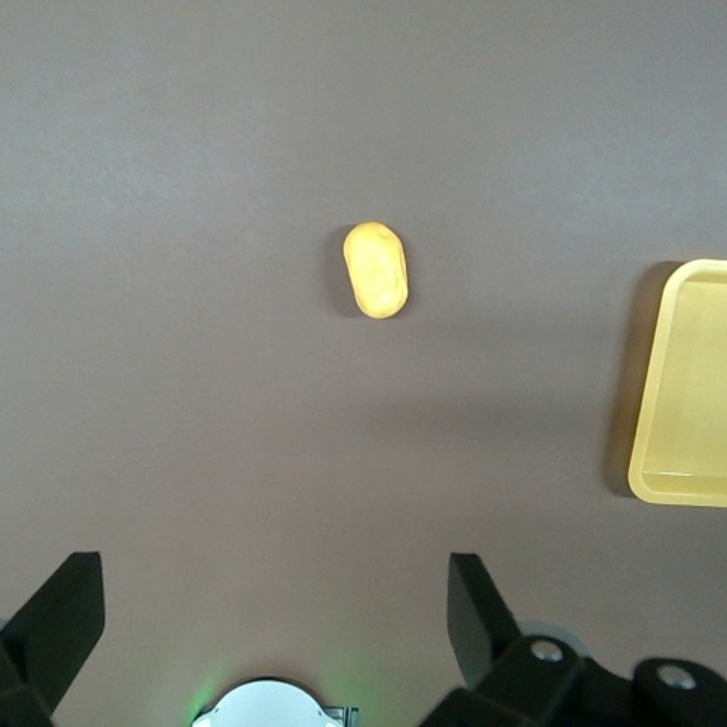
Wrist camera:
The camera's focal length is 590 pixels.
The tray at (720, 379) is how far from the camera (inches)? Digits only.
24.6
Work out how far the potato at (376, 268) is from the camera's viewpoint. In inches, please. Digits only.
21.9
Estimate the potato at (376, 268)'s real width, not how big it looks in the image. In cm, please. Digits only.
5.6
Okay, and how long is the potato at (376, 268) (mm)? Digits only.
93
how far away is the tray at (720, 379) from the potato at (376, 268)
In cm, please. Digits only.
39.7
